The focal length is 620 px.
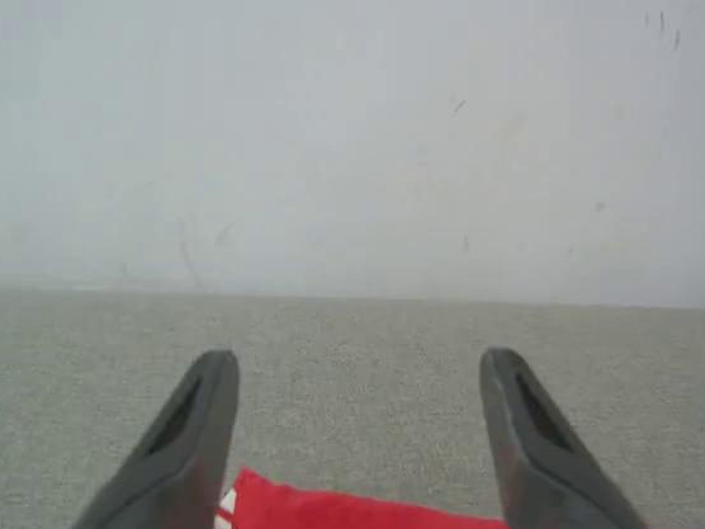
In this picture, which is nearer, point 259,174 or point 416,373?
point 416,373

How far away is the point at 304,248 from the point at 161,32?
22.2 cm

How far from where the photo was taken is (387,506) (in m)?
0.25

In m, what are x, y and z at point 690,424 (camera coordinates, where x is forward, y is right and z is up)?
(0.327, 0.182, -0.087)

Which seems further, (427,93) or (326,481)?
(427,93)

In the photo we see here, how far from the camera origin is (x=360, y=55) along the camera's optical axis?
0.52 meters

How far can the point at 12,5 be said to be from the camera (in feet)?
1.59

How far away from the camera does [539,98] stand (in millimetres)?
543

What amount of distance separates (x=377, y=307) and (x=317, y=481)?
0.17 metres

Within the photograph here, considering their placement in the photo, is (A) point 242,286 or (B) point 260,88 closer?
(B) point 260,88

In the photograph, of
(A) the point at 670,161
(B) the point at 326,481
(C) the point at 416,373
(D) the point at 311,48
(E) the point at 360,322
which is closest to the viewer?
(B) the point at 326,481

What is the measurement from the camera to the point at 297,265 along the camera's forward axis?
61.2 centimetres

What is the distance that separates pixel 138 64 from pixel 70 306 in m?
0.21

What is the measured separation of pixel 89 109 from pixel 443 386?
1.241 feet

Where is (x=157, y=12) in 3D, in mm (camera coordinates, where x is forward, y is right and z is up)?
(493, -152, 196)

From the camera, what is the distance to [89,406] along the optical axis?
1.069ft

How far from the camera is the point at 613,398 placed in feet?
1.13

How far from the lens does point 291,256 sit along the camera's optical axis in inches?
23.92

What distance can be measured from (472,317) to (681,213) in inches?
12.58

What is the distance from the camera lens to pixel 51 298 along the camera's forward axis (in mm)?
438

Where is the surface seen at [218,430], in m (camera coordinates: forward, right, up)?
(0.088, -0.019, -0.023)

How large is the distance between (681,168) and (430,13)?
0.939ft

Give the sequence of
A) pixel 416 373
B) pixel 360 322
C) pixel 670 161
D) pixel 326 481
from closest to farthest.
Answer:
1. pixel 326 481
2. pixel 416 373
3. pixel 360 322
4. pixel 670 161
